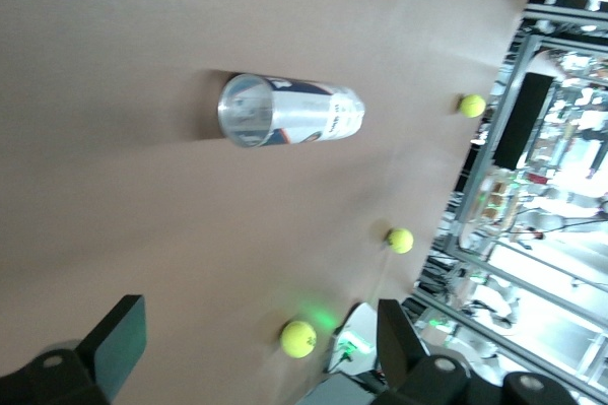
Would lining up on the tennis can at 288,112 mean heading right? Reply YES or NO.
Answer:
YES
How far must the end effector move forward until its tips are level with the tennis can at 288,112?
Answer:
About 10.1 inches
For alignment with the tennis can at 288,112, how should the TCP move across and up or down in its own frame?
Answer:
Right 0.5 inches / up 4.0 inches
